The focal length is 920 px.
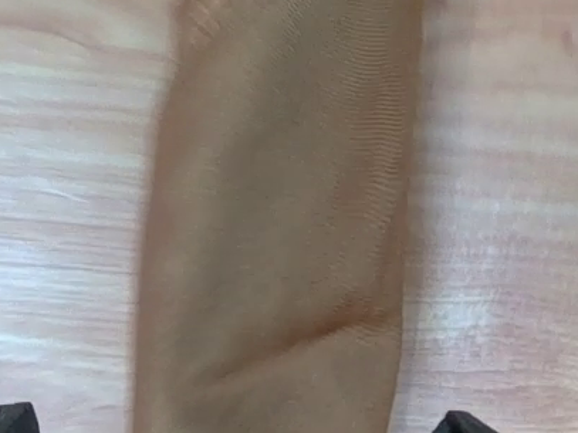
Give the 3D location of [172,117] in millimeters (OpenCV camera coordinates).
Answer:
(-25, -21, 200)

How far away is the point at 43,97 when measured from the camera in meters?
0.217

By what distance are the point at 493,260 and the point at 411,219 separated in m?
0.022

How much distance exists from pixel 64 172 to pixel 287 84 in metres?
0.063

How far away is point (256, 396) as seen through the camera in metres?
0.191

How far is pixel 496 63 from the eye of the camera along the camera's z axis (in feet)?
0.705

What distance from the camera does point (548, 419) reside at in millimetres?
226

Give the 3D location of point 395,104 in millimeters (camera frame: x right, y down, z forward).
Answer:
(22, -23, 199)

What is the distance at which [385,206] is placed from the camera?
200mm

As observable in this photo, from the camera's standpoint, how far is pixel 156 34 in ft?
0.705

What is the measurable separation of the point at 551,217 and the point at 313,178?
0.063m

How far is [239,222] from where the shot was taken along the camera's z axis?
189mm

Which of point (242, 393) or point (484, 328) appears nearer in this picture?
point (242, 393)

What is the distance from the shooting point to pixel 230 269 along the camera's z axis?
7.42 inches

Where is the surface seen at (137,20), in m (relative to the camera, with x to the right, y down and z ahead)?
(-0.035, -0.044, 0.214)

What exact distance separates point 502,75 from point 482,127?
12 mm

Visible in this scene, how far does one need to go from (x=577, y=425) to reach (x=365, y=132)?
9.3cm

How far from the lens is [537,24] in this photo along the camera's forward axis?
0.214 m

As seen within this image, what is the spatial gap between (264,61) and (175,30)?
0.035m
